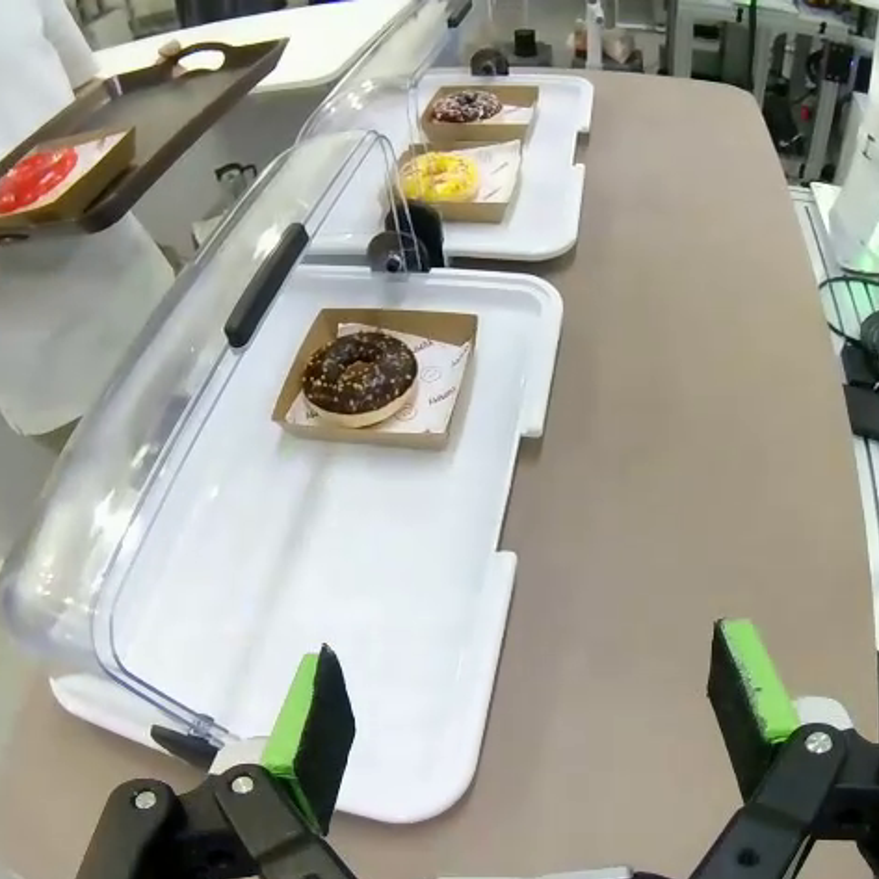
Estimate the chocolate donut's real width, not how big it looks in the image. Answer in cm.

9.6 centimeters.

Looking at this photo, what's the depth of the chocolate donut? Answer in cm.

55.1 centimeters.

